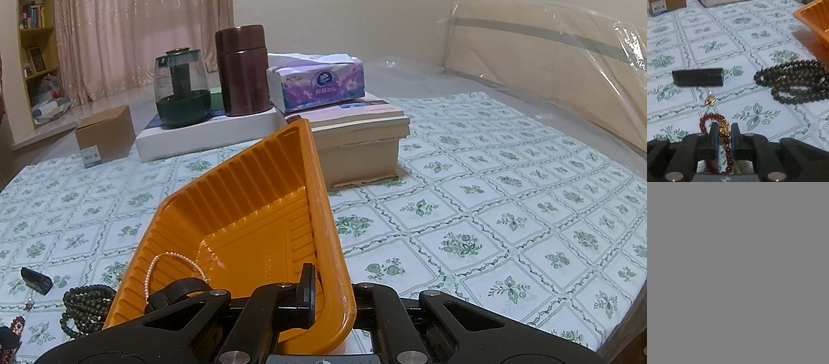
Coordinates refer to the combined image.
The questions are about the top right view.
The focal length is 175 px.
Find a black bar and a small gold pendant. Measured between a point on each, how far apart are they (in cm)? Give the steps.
Black bar: at (697, 77), depth ≈ 23.7 cm
Small gold pendant: at (710, 99), depth ≈ 21.9 cm
Difference across the image ≈ 3.4 cm
Depth difference = 23.7 - 21.9 = 1.8 cm
Distance = sqrt(difference across the image^2 + depth difference^2) = sqrt(3.4^2 + 1.8^2) = 3.8 cm
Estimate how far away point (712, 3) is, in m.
0.525
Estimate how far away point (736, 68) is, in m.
0.266
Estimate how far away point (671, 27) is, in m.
0.425
